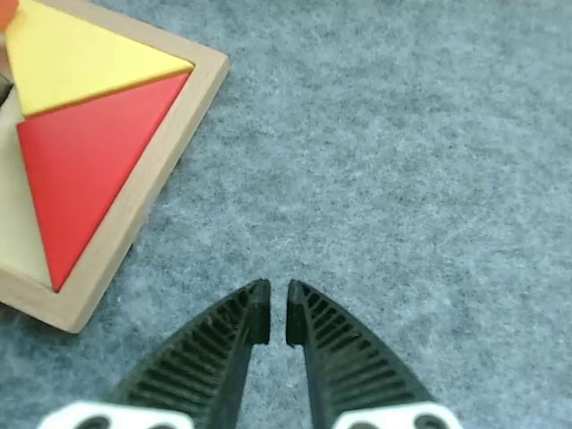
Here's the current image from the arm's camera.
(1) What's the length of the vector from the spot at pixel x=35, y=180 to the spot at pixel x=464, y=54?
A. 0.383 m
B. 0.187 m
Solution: B
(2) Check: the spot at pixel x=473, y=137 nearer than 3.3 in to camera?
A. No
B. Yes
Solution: A
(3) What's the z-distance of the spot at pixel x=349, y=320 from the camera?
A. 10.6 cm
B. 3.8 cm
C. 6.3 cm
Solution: A
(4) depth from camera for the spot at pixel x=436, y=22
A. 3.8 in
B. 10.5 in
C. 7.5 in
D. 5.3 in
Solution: C
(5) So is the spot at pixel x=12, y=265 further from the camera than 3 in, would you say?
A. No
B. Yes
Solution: B
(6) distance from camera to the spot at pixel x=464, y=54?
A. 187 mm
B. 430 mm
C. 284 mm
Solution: A
